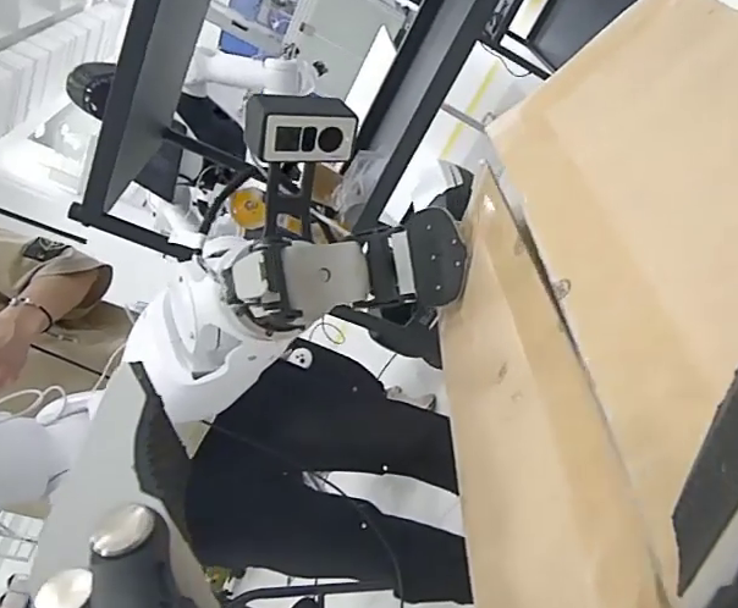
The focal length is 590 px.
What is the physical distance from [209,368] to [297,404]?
1.428ft

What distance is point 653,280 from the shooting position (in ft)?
0.637

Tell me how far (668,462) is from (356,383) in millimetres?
891

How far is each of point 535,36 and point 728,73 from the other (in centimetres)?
188.4

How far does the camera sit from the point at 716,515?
0.258 feet

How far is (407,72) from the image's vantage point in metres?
0.953

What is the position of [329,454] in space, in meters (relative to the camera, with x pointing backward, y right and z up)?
(-0.967, -0.066, -0.250)

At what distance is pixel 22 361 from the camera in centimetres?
87.7

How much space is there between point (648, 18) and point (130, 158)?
0.748 m

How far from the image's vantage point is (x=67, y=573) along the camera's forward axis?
0.279 ft

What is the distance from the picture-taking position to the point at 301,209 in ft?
1.428

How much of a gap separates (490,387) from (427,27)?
811 mm

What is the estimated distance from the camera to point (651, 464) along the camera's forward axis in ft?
0.483

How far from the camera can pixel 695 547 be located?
80 mm

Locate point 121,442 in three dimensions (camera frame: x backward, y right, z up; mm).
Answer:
(-100, -38, -23)

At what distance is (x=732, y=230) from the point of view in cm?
17.7

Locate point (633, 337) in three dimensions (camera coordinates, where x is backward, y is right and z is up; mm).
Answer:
(-187, 85, -14)
